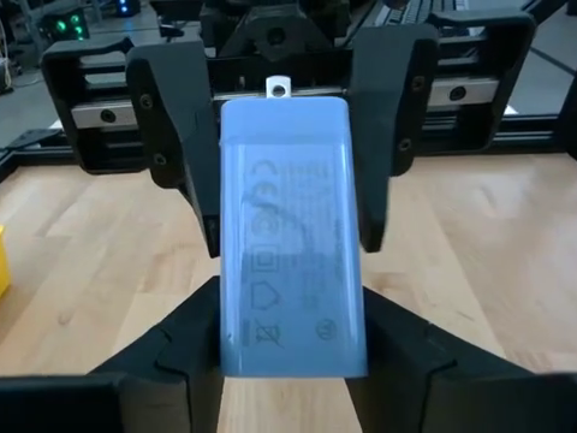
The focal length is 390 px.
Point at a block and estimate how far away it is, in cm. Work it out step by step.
Position in the image: (290, 235)
Edge pixels: (293, 98), (293, 377)
Size in the image = 377 - 98 = 279 px
Physical size ≈ 5.3 cm
Depth = focal length × physical size / size in the image = 390 × 5.3 / 279 = 7.4 cm
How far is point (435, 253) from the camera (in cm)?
34.3
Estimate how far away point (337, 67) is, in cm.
14.9
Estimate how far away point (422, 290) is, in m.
0.311
